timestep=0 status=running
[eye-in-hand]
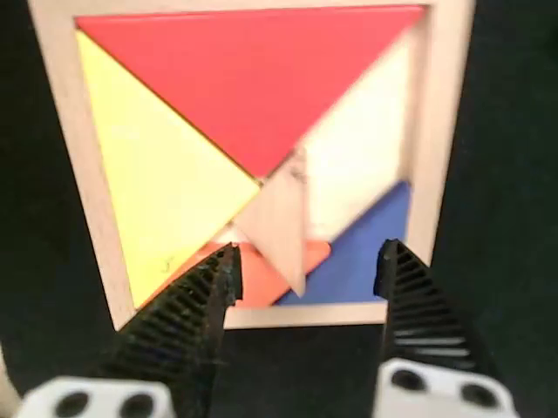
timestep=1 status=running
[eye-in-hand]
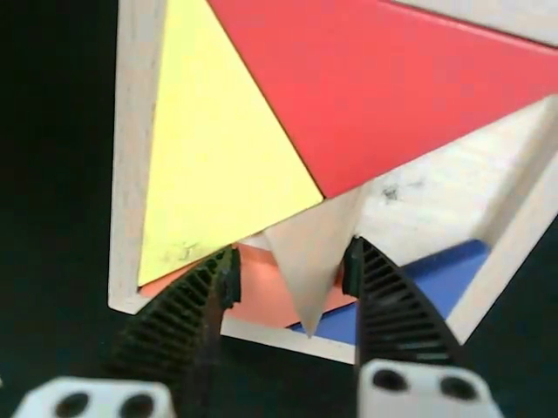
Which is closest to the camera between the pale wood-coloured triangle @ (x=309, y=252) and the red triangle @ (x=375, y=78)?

the red triangle

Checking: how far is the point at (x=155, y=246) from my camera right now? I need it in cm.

roughly 12.6 cm

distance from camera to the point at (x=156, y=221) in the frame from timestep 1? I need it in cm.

roughly 12.1 cm

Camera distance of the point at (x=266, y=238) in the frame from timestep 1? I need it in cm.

roughly 12.2 cm

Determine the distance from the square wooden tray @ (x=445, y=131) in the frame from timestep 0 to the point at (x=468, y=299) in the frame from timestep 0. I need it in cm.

roughly 8.0 cm

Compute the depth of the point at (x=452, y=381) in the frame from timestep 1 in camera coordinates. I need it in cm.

roughly 7.5 cm

